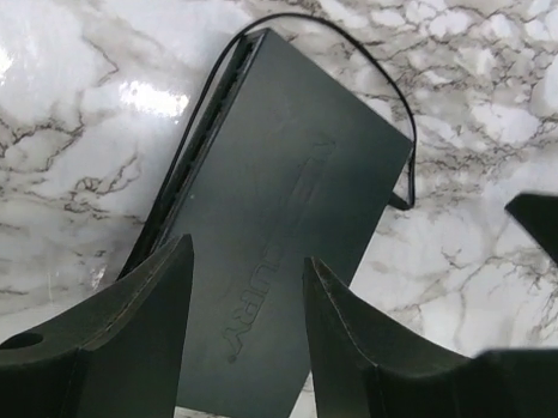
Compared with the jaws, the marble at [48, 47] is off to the left.
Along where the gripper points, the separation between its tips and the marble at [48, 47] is 0.08 m.
